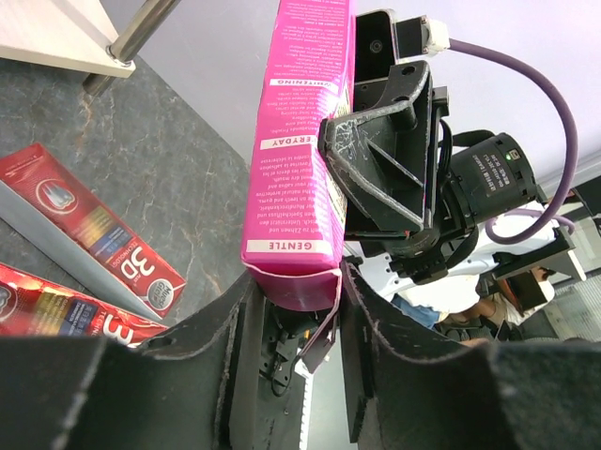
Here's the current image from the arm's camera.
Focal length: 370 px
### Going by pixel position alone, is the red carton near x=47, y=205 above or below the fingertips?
In the image, the red carton near x=47, y=205 is above the fingertips.

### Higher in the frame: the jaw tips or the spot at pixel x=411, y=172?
In the frame, the spot at pixel x=411, y=172 appears higher than the jaw tips.

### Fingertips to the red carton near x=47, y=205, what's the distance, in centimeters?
It measures 28.2 centimeters.

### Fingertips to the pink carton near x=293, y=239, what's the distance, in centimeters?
It measures 4.4 centimeters.

